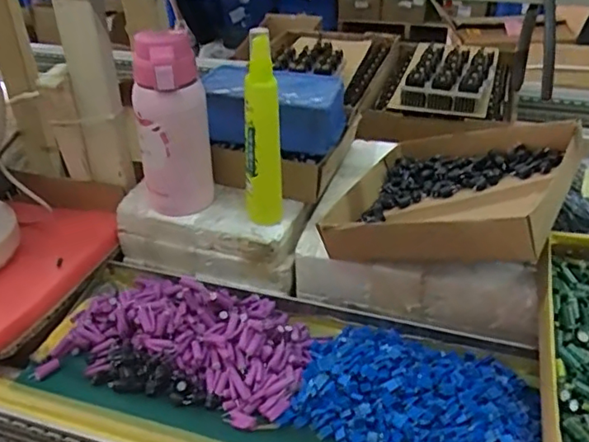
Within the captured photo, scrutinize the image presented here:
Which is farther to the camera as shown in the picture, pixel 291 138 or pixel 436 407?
pixel 291 138

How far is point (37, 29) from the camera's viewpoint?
204.7cm

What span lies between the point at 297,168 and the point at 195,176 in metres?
0.120

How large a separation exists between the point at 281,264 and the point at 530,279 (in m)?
0.264

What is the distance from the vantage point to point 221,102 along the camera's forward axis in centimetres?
71.3

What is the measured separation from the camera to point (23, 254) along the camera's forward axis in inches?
27.37

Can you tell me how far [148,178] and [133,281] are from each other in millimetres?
118

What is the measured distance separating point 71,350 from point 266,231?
9.29 inches

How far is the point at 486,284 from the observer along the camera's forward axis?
1.960ft

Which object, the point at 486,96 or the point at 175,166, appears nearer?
the point at 175,166

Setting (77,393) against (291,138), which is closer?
(77,393)

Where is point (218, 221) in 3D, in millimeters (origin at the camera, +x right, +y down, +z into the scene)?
(-90, 0, 684)

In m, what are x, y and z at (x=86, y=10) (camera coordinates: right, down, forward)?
(-0.219, -0.222, 0.614)

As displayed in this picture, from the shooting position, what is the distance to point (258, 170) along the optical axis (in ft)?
2.082

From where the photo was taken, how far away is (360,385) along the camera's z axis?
0.518 metres

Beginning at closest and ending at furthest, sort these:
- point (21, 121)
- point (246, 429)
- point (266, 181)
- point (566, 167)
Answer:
point (246, 429), point (566, 167), point (266, 181), point (21, 121)

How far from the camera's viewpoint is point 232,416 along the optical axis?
1.689 feet

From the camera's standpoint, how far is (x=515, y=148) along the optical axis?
66.5cm

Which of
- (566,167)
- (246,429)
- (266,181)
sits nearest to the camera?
(246,429)

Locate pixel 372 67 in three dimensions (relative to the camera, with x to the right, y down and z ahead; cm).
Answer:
(14.8, -29.2, 110.7)

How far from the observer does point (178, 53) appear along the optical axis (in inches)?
23.37

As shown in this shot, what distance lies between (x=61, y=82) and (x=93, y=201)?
155mm

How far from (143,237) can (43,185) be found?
15.8 cm
